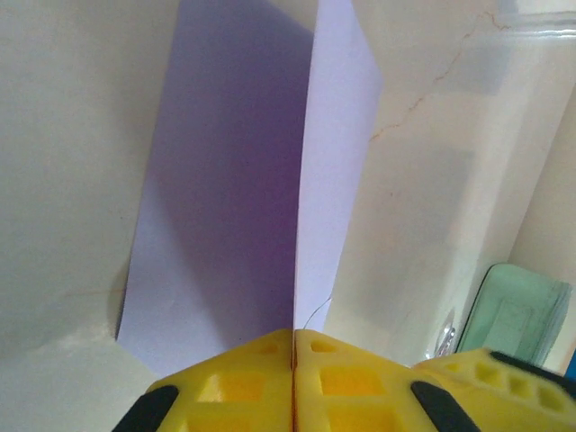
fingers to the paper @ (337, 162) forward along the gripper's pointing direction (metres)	0.070
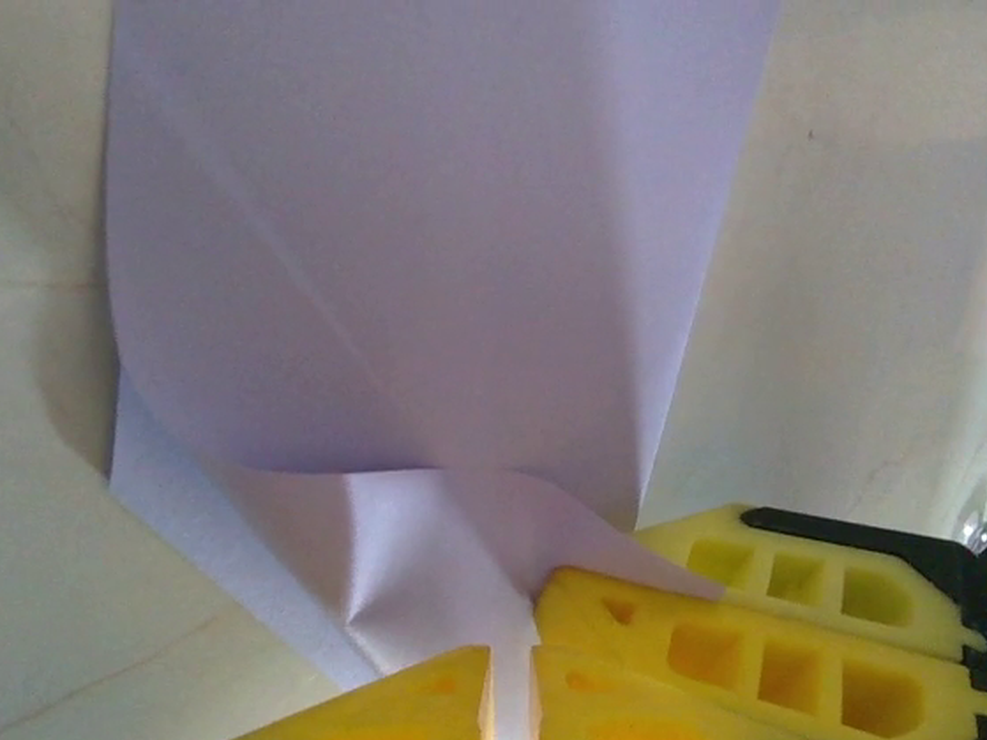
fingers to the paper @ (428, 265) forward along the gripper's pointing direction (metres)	0.025
